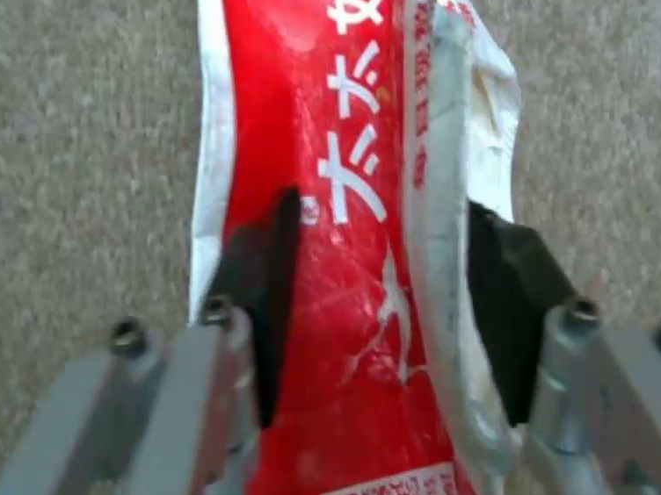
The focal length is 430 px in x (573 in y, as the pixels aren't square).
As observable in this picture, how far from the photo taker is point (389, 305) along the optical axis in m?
0.13

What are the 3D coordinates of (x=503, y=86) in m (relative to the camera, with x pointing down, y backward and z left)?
(-0.041, -0.142, -0.059)

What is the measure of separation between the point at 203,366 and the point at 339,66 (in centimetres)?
8.8

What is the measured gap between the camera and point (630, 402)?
6.5 centimetres

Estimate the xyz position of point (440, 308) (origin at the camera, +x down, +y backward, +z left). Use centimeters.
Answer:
(1.2, -10.9, -2.8)

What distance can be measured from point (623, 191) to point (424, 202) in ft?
0.33

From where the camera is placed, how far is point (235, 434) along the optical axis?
3.27 inches

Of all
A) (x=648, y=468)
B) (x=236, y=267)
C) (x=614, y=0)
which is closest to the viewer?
(x=648, y=468)

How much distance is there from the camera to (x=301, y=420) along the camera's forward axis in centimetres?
12.9

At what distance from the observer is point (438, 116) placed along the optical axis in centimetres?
10.5

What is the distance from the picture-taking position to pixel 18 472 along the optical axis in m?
0.06

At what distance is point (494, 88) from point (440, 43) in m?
0.05

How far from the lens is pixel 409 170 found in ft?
0.38

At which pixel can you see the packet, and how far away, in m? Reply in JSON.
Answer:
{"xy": [337, 173], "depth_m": 0.135}

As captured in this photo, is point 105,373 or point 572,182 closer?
point 105,373

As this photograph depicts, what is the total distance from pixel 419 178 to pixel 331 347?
0.144 ft

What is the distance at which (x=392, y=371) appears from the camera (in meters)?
0.12

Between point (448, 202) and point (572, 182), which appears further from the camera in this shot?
point (572, 182)
